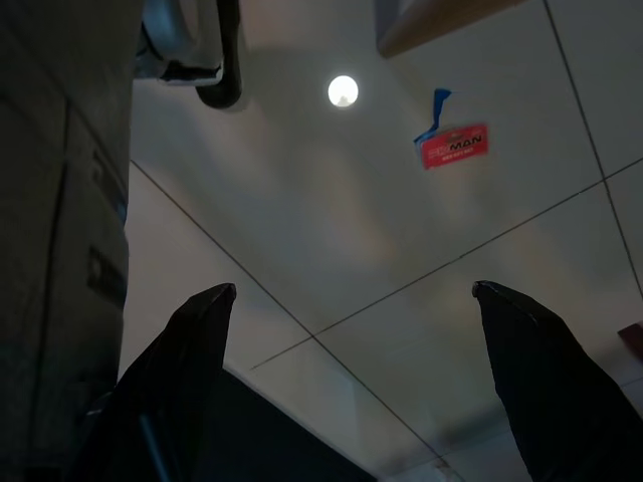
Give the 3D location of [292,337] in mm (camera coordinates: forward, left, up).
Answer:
(751, 54, -191)

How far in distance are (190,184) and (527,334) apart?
0.554 meters

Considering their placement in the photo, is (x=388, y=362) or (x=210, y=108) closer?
(x=210, y=108)

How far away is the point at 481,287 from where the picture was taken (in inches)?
4.51

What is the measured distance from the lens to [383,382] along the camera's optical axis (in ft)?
2.684

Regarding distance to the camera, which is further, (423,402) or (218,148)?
(423,402)

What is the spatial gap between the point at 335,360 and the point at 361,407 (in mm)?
146

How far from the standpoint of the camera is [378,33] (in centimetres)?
50.5

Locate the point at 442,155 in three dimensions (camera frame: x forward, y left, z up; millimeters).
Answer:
(590, -174, 114)

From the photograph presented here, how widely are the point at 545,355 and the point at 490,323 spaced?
0.025 metres

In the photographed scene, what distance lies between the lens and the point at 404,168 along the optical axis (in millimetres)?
596

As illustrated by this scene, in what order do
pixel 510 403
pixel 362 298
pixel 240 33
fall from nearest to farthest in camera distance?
1. pixel 510 403
2. pixel 240 33
3. pixel 362 298

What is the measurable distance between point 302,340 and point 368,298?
5.90 inches

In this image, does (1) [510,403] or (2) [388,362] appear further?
(2) [388,362]

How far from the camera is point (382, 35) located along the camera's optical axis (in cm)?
50.7

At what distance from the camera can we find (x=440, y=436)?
90.3 cm

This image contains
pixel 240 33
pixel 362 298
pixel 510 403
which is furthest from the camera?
pixel 362 298

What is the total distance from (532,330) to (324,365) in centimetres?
74.2

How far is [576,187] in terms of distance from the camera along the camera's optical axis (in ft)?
2.090

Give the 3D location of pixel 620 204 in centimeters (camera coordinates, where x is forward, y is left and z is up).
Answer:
(65.6, -48.1, 4.8)

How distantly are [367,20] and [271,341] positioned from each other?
547 mm

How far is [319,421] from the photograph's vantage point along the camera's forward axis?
0.865m

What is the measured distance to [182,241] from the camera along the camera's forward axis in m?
0.627
